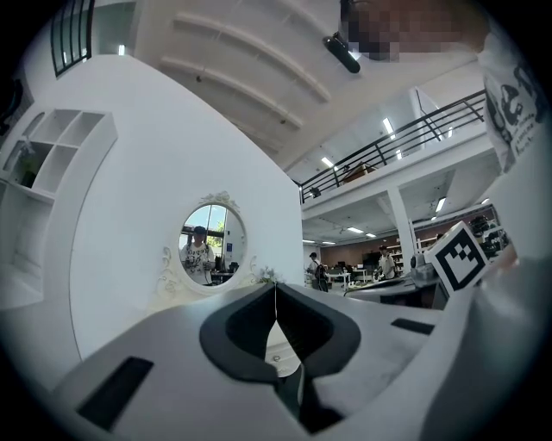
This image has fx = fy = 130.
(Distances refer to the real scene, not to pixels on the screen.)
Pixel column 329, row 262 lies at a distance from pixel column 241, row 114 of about 8.50 metres.
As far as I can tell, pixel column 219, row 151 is 1.01 metres from the camera.
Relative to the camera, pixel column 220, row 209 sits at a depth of 0.92 metres.
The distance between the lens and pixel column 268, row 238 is 1.11 metres.
